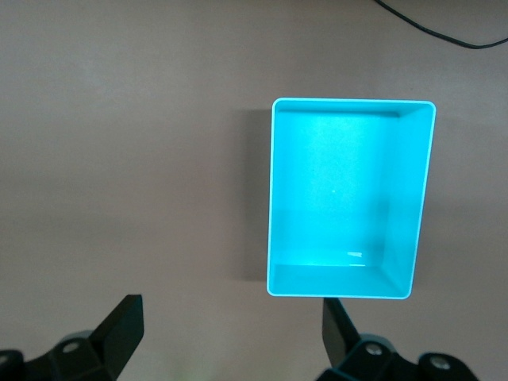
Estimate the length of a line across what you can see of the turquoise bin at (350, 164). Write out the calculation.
True size ≈ 25.6 cm
Edge pixels: (270, 195), (423, 200)
Size in pixels = √((423 - 270)² + (200 - 195)²) = 153 px
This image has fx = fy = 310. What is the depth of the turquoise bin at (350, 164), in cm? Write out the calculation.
Depth = focal length × true size / size in pixels = 310 × 25.6 / 153 = 51.9 cm
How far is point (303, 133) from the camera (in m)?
0.556
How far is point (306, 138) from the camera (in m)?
0.557
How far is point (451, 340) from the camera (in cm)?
63.6
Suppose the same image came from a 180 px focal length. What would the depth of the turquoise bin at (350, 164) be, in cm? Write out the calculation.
Depth = focal length × true size / size in pixels = 180 × 25.6 / 153 = 30.1 cm
